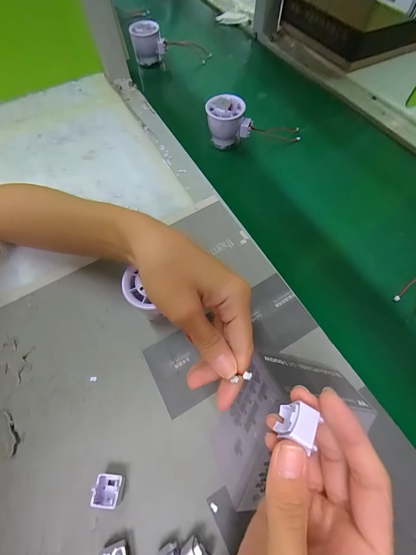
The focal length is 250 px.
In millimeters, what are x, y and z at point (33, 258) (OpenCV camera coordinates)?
(-220, -24, 311)

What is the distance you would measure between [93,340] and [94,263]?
9.1 cm

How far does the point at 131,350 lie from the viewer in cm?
25.6

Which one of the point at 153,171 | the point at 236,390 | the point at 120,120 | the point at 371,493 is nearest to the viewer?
the point at 371,493

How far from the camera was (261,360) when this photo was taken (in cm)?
24.1

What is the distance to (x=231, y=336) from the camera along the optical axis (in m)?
0.171

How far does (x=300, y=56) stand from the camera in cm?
49.3

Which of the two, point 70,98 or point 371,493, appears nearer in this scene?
point 371,493

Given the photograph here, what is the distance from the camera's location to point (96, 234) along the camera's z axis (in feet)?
0.673

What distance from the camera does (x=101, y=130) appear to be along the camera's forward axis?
0.409 m

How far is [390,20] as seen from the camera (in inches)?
15.80

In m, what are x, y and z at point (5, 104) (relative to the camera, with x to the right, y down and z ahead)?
(-0.379, -0.323, 0.461)

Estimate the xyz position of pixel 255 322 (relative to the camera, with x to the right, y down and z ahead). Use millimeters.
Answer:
(50, 47, 259)

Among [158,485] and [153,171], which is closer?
[158,485]

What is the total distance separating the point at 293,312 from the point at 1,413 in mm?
298

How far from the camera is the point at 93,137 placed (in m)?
0.400

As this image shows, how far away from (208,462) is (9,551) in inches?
6.67

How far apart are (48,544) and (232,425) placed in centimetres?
16.9

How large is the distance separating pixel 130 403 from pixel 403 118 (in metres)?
0.571

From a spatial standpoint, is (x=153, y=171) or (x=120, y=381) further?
(x=153, y=171)

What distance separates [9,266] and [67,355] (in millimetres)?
153

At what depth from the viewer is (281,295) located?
0.874 feet

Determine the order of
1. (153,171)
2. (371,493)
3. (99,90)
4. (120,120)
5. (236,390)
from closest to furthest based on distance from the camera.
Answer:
(371,493)
(236,390)
(153,171)
(120,120)
(99,90)
